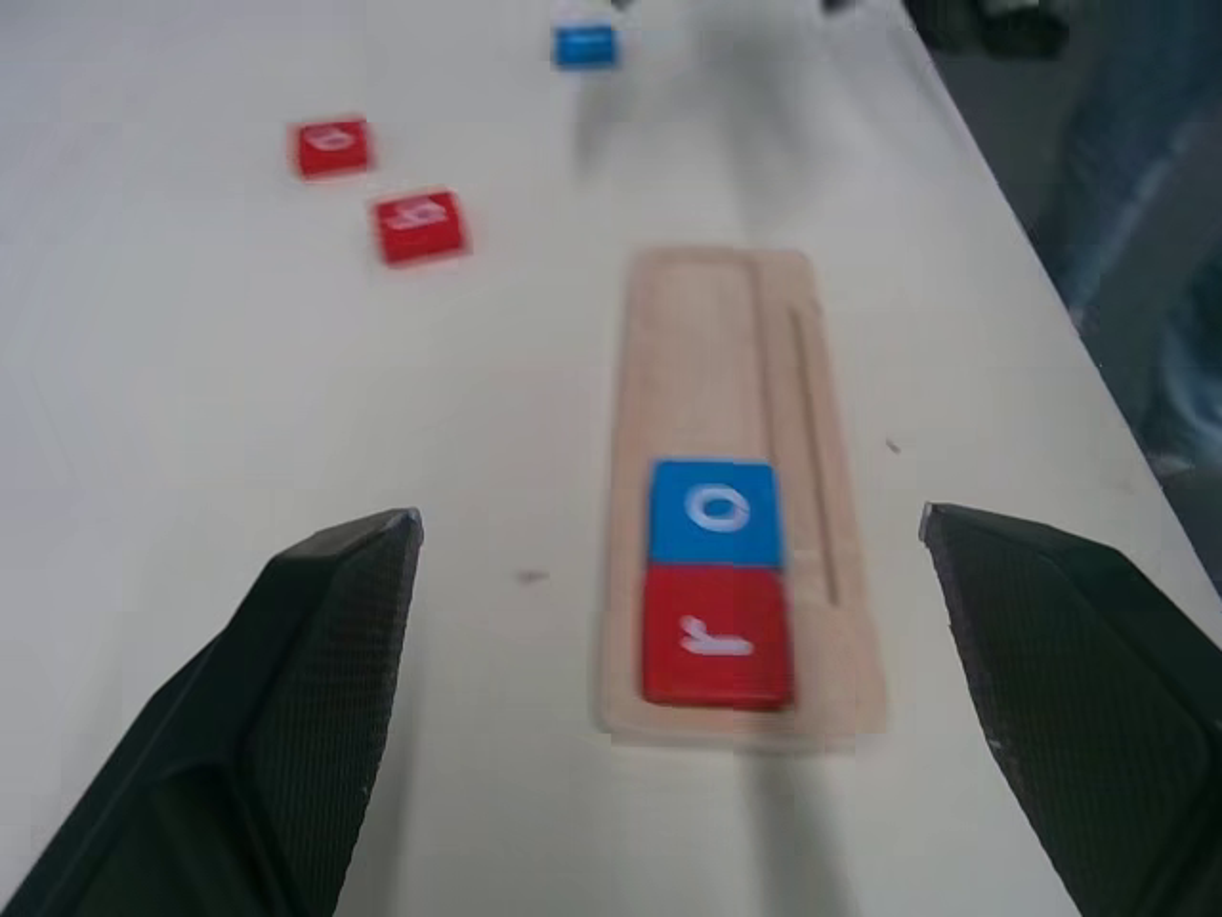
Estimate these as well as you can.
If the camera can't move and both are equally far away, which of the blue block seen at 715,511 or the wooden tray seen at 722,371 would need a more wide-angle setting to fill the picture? The wooden tray.
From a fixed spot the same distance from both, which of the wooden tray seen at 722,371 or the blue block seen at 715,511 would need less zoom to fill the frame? The wooden tray.
